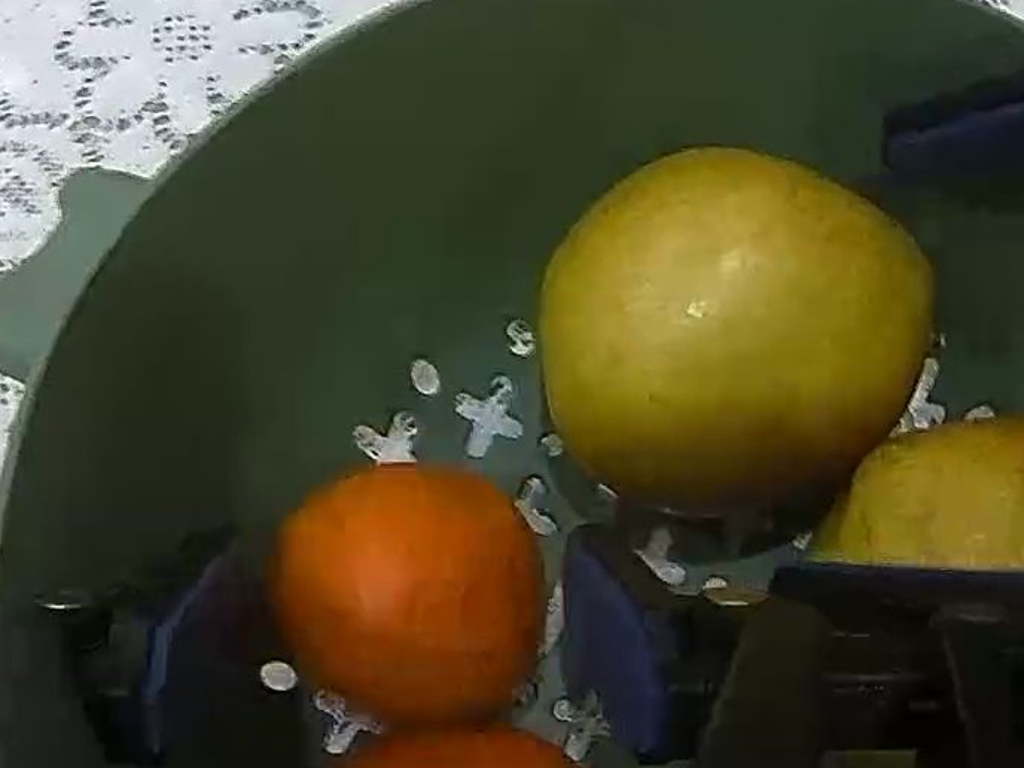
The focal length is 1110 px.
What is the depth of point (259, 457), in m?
0.182
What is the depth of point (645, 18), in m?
0.173
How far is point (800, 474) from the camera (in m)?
0.168
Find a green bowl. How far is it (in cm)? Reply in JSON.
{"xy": [207, 323], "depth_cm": 16.2}
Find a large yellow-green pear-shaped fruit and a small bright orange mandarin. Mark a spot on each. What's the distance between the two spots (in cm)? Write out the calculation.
Large yellow-green pear-shaped fruit: at (736, 317), depth ≈ 16.1 cm
Small bright orange mandarin: at (405, 579), depth ≈ 15.2 cm
Gap across the image ≈ 6.1 cm
Depth gap = 16.1 − 15.2 = 0.9 cm
Straight-line distance = √(gap across the image² + depth gap²) = √(6.1² + 0.9²) = 6.2 cm
